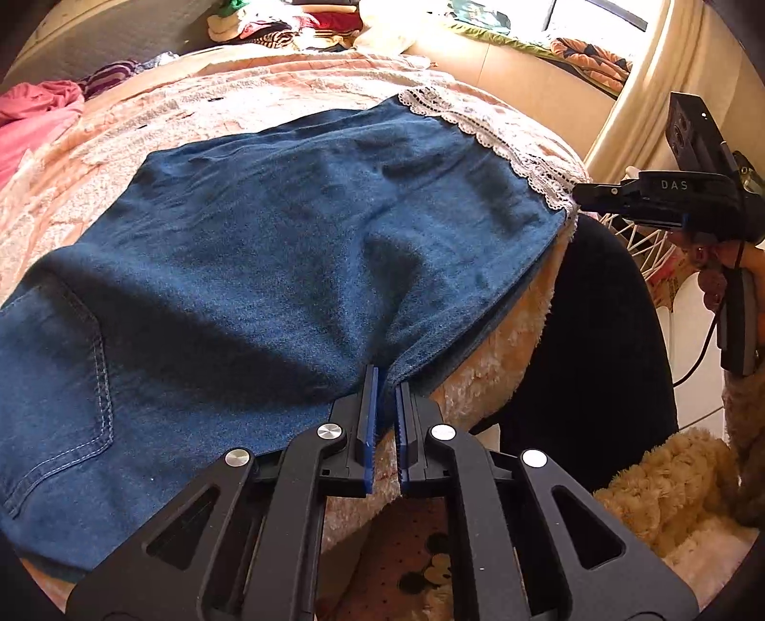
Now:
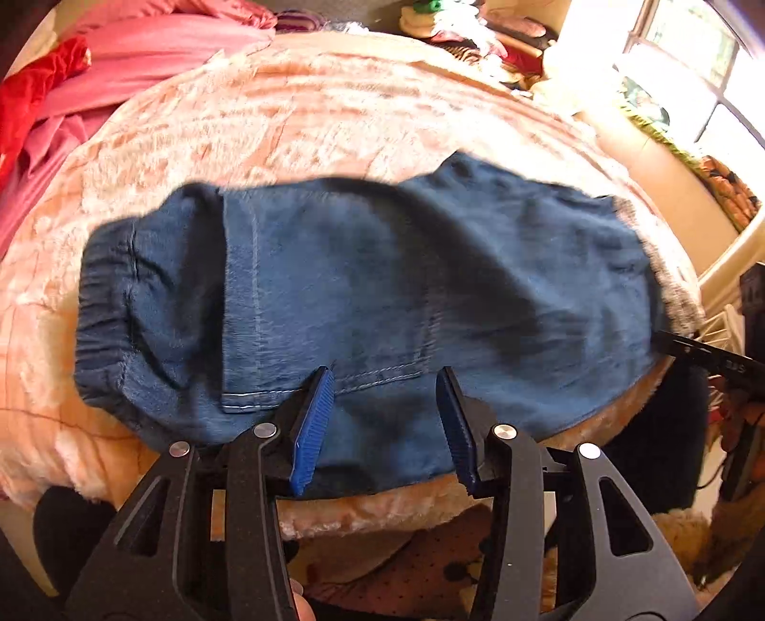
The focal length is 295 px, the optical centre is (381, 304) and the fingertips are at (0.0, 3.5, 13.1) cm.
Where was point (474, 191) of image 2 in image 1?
[160, 195]
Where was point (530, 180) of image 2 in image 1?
[258, 133]
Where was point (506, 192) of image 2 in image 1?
[201, 170]
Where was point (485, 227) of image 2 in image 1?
[143, 244]
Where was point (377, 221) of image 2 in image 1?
[42, 302]
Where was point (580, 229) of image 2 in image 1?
[309, 151]
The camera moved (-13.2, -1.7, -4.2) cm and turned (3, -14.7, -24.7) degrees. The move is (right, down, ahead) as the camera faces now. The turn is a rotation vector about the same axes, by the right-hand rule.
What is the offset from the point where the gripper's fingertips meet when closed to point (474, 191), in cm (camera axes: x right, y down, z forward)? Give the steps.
Same point in image 1: (160, 195)
Lens distortion: too large to triangulate
Depth ≈ 20.0 cm
Right of the camera ≈ 6.9 cm
Down from the camera ≈ -8.4 cm
From the fingertips = (right, down, depth) - fingertips = (6.9, -8.4, 20.0) - (0.0, 3.5, 13.1) = (6.9, -11.9, 6.9) cm
If I closed now, would that point be between the fingertips? no
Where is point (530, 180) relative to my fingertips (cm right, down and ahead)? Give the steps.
Same point in image 1: (258, 133)
Lens distortion: too large to triangulate
Depth ≈ 23.2 cm
Right of the camera ≈ 13.9 cm
Down from the camera ≈ -11.6 cm
From the fingertips = (right, down, depth) - fingertips = (13.9, -11.6, 23.2) - (0.0, 3.5, 13.1) = (13.9, -15.1, 10.1) cm
If I closed now, would that point be between the fingertips? no
